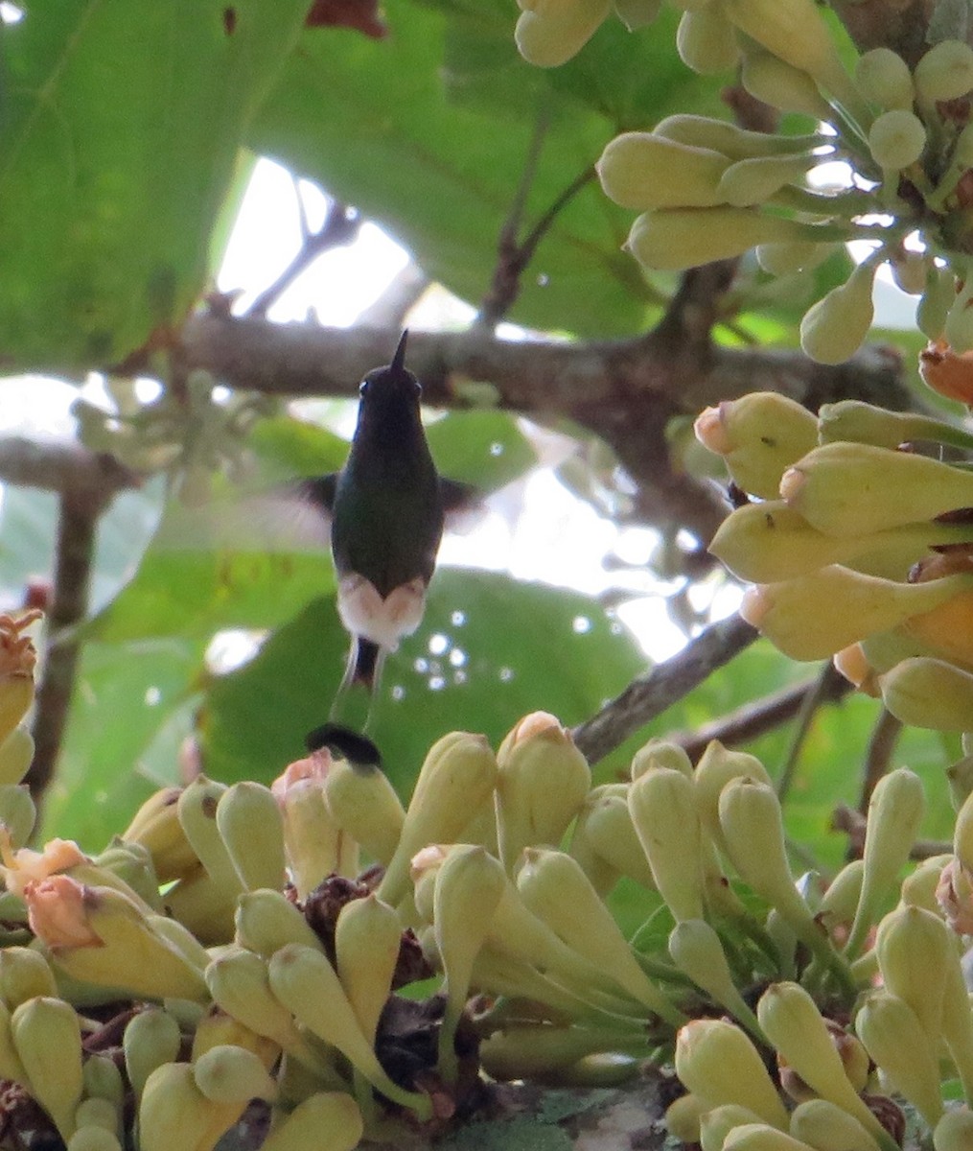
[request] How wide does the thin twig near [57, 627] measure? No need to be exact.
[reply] 1 centimetre
